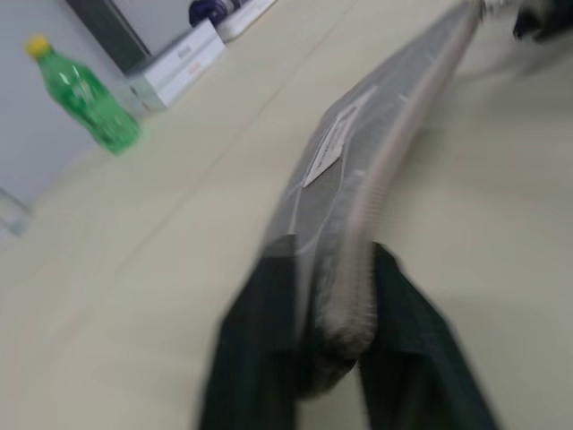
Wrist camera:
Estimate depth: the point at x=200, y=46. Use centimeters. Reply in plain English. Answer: The point at x=200, y=46 appears at a camera distance of 55.2 centimeters.
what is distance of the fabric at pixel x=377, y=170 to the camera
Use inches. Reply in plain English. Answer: From the viewpoint of this photo, the fabric at pixel x=377, y=170 is 3.5 inches away.
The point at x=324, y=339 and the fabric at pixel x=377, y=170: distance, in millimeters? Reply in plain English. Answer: Measured point to point, the point at x=324, y=339 and the fabric at pixel x=377, y=170 are 45 millimeters apart.
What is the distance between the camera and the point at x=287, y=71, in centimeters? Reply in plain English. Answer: The camera is separated from the point at x=287, y=71 by 38.2 centimeters.
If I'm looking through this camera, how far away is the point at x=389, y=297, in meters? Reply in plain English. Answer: The camera is separated from the point at x=389, y=297 by 0.066 meters.
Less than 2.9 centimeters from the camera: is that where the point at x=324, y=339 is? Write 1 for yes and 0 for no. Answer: 0
